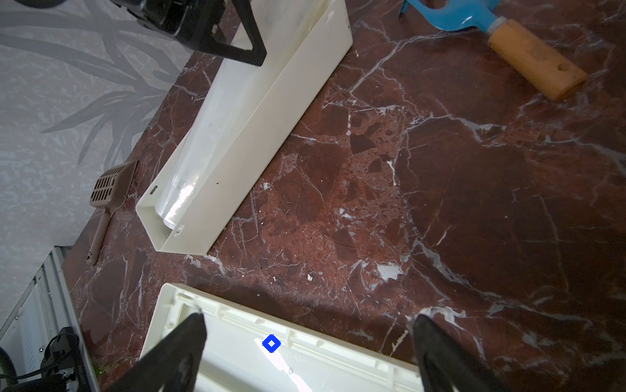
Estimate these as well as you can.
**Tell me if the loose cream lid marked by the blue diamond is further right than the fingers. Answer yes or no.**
No.

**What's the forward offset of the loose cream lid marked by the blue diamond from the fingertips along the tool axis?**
2.9 in.

